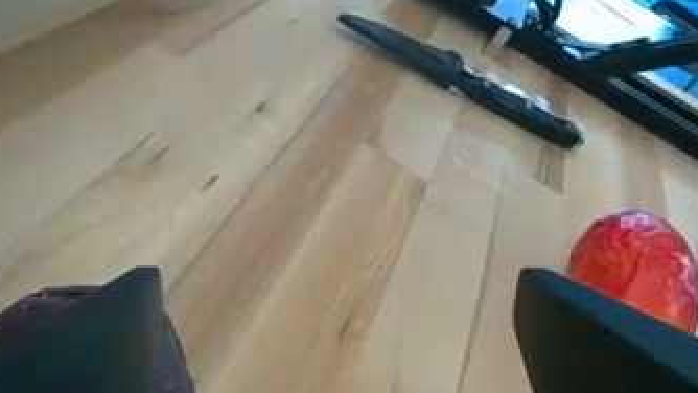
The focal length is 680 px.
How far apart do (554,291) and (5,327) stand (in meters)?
0.143

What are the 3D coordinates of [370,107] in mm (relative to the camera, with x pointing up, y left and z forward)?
(57, -13, 433)

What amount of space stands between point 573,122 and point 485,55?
0.093 meters

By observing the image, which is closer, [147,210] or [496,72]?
[147,210]

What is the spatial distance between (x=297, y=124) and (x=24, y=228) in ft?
0.568

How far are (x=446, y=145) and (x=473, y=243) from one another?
0.290 ft

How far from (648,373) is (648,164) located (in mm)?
550

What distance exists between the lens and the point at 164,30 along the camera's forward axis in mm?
384

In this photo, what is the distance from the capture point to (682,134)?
643 millimetres

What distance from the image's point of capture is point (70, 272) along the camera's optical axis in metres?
0.239

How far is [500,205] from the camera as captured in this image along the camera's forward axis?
1.371 feet

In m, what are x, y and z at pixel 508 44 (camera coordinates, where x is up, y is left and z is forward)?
(0.141, -0.147, 0.641)

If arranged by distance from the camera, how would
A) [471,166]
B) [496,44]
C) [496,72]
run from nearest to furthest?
1. [471,166]
2. [496,72]
3. [496,44]

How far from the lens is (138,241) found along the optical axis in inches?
10.41

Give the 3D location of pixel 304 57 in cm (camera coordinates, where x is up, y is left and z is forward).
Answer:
(9.1, 3.0, 44.0)

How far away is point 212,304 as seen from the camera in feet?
0.851

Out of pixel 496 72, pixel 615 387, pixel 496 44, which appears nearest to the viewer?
pixel 615 387

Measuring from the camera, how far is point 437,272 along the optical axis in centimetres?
34.2

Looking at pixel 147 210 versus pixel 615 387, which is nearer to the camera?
pixel 615 387

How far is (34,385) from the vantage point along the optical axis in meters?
0.064

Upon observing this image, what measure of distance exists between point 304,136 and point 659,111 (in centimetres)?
40.8

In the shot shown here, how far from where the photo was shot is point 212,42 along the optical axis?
40.0cm
